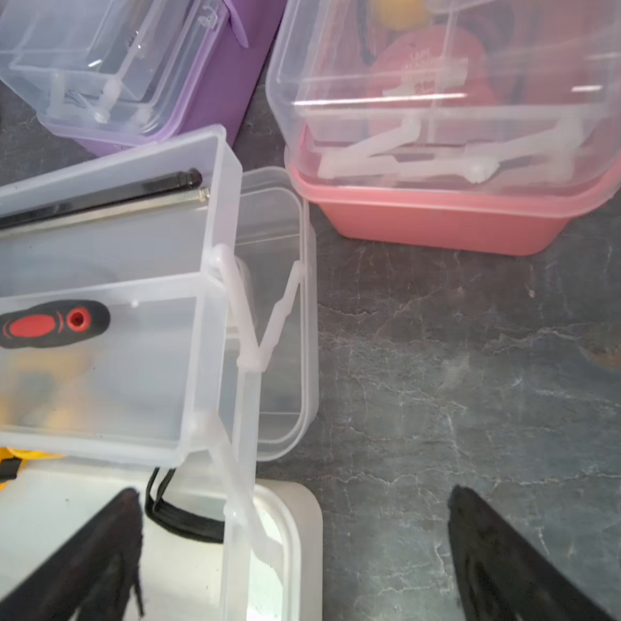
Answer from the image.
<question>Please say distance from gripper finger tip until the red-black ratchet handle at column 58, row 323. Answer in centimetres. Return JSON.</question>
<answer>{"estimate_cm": 13.8}</answer>
